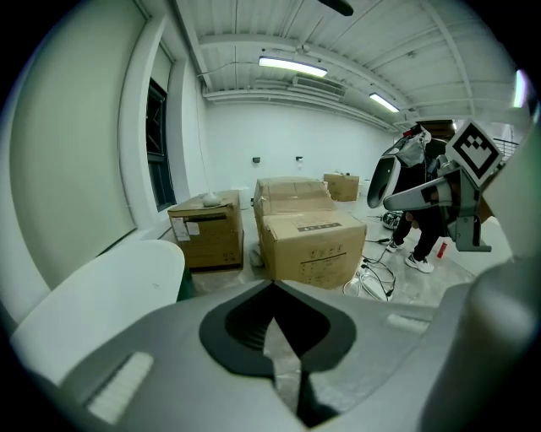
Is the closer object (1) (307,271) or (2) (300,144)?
(1) (307,271)

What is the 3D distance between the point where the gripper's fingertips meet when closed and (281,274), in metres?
0.532

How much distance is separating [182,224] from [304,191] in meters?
0.886

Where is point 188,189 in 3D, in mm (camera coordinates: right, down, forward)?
(-1050, -355, 1423)

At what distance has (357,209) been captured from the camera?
7.341ft

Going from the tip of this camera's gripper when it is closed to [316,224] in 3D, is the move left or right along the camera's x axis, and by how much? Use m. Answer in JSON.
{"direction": "right", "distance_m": 0.224}

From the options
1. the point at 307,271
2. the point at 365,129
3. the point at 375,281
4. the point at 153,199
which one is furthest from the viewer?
the point at 365,129

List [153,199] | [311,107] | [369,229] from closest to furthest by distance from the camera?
[153,199] → [369,229] → [311,107]

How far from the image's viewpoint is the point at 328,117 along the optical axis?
2.718 meters

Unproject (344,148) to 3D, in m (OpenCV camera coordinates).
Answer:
(2.068, -1.954, 3.080)

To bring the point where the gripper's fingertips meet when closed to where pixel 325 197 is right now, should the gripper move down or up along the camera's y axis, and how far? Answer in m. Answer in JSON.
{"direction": "up", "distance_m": 0.201}

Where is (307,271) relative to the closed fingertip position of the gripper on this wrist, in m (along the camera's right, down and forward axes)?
(0.175, 0.224, 0.503)

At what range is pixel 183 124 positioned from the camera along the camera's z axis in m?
1.191

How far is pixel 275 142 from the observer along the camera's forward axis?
8.937 feet

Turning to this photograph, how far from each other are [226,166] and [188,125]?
1.315 m

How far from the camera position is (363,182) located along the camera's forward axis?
335.6 cm

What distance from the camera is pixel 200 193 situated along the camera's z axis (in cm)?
181.5

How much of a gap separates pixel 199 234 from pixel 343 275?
3.194 feet

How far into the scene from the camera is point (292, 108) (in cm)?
251.0

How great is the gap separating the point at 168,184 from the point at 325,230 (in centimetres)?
179.1

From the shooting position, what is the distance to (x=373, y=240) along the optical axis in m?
1.208

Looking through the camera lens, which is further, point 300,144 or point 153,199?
point 300,144

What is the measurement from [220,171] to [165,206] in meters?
1.654

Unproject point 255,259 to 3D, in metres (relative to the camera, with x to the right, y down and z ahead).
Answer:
(-0.125, 0.334, 0.980)

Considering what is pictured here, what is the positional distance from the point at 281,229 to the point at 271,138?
9.196 ft

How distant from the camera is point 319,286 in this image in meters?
0.691

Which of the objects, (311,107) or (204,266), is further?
(311,107)
